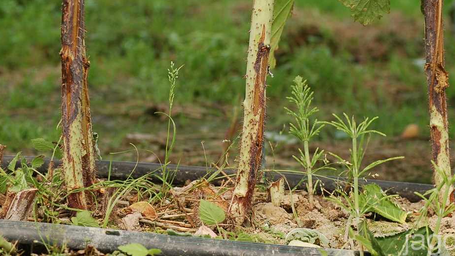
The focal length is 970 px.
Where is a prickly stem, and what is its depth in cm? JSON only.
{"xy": [76, 41], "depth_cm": 99.5}
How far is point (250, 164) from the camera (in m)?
1.014
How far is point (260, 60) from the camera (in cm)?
99.8
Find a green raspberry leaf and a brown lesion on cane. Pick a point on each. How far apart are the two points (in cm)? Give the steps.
Green raspberry leaf: pixel (286, 2), depth ~ 112.4 cm
Brown lesion on cane: pixel (258, 109), depth ~ 100.7 cm
Difference in the image plane ~ 12.2 cm
Depth difference = 112.4 - 100.7 = 11.7 cm
Distance = sqrt(difference in the image plane**2 + depth difference**2) = sqrt(12.2**2 + 11.7**2) = 16.9 cm
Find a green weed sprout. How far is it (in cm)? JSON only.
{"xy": [306, 129], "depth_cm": 104.7}
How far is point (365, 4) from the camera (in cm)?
110.7
